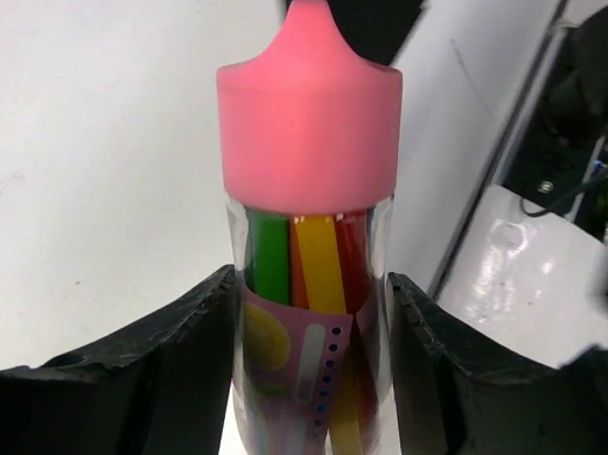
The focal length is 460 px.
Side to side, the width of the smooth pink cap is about 4.2 centimeters.
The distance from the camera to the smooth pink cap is 9.3 centimeters.
